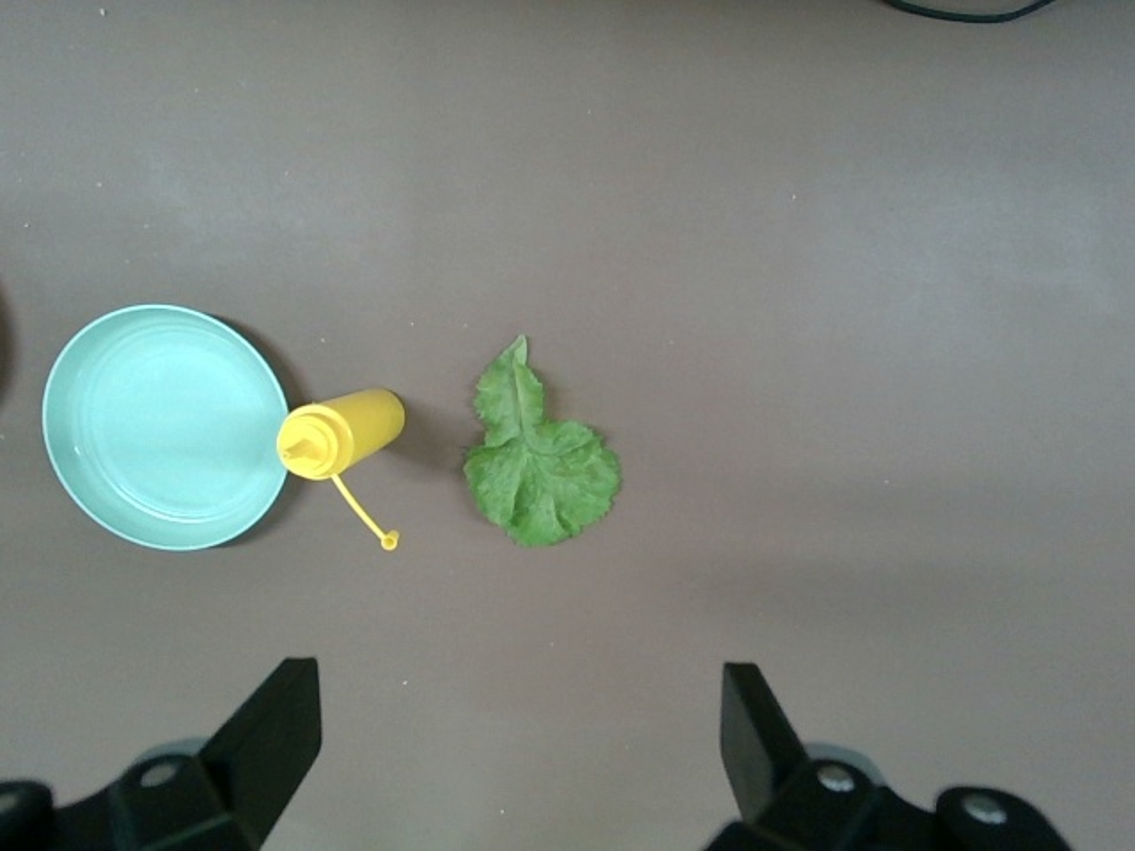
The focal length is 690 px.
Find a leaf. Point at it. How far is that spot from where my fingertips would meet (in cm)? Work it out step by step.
Where the fingertips would meet: pixel (526, 678), depth: about 16.4 cm
Leaf: pixel (541, 477), depth: about 56.1 cm
Forward = object depth - fingertip depth = 56.1 - 16.4 = 39.7 cm
Right of the fingertips: about -1.4 cm
Down from the fingertips: about -2.0 cm
Distance = sqrt(forward^2 + right^2 + down^2) = sqrt(39.7^2 + (-1.4)^2 + (-2.0)^2) = 39.8 cm
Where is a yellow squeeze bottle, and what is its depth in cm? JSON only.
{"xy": [325, 438], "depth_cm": 41.4}
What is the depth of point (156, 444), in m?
0.56
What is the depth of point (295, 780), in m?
0.14
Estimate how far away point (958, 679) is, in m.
0.59
